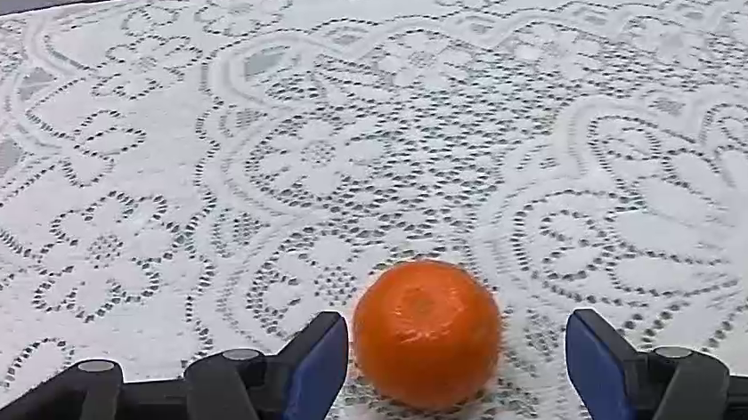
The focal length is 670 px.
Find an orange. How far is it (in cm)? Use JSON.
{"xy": [426, 333], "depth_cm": 17.7}
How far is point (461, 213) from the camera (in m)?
0.26
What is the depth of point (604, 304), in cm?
22.7
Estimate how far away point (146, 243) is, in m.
0.24
